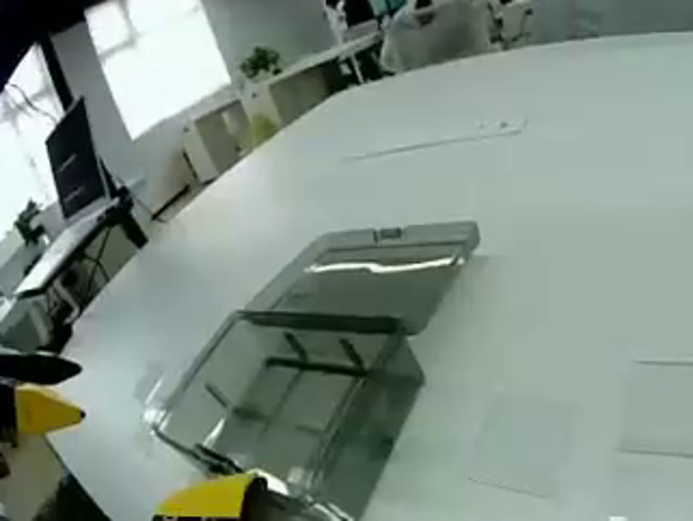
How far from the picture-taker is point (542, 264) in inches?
11.99

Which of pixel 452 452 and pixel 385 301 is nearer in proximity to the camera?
pixel 452 452

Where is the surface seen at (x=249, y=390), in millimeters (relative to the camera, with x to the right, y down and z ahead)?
(-82, 98, 347)

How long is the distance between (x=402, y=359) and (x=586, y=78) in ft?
2.059

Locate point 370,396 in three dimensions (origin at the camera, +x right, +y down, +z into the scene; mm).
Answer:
(10, 67, 221)

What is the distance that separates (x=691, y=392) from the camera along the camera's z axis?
16.9 cm

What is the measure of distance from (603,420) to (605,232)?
0.551 ft

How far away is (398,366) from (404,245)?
0.145 m

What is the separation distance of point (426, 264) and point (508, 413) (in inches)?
5.66

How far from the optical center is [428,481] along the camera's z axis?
0.212 meters

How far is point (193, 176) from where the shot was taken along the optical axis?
16.358ft

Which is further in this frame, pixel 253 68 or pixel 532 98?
pixel 253 68

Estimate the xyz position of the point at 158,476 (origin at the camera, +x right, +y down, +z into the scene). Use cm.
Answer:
(-16.5, 16.1, 31.7)

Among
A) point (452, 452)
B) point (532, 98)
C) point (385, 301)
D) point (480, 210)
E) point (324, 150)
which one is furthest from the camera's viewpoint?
point (324, 150)

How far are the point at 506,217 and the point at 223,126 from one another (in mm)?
4882

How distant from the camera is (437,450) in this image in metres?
0.225

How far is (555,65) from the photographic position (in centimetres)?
76.5

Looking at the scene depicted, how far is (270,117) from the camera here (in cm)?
413.8

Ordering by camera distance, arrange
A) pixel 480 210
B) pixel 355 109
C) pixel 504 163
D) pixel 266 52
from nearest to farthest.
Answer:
pixel 480 210, pixel 504 163, pixel 355 109, pixel 266 52

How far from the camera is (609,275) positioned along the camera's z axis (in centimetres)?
26.3

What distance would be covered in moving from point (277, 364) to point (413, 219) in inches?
7.72

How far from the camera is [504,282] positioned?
0.309 metres

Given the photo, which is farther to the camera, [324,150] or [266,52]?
[266,52]
